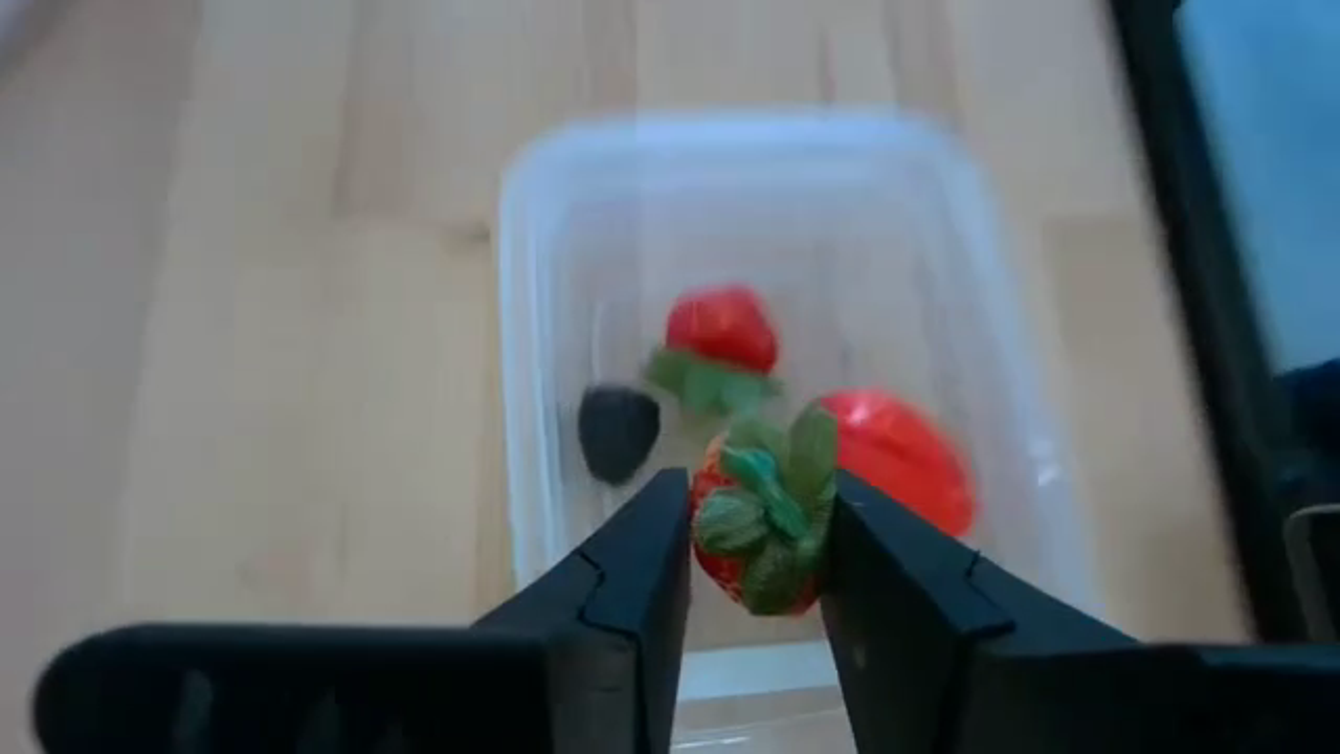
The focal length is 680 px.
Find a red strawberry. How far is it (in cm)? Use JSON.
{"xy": [756, 539], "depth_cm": 9.1}
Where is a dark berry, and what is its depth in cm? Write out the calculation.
Pixel: (618, 428)
Edges: (602, 480), (628, 387)
Apparent size = √((628 − 602)² + (480 − 387)²) = 97 px
True size ≈ 2.8 cm
Distance from the camera = focal length × true size ÷ apparent size = 680 × 2.8 ÷ 97 = 19.6 cm
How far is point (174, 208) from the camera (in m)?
0.205
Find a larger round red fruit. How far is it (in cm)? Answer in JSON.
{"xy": [903, 461], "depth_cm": 16.1}
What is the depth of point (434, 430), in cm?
20.1
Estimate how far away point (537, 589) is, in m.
0.067
